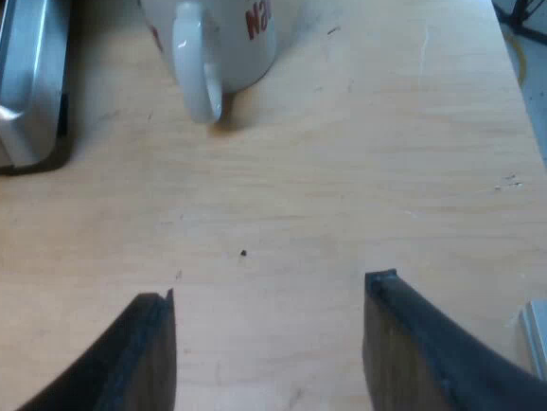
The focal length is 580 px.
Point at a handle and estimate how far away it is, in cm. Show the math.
Position in the image: (199, 77)
Edges: (186, 2), (206, 122)
Apparent size = √((206 - 186)² + (122 - 2)²) = 122 px
Actual size ≈ 6.7 cm
Depth = focal length · actual size / apparent size = 580 · 6.7 / 122 = 31.9 cm
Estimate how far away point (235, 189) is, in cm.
34.6
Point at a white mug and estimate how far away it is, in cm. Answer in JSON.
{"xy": [204, 4], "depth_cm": 31.1}
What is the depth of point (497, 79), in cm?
35.7
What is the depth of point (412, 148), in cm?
34.2
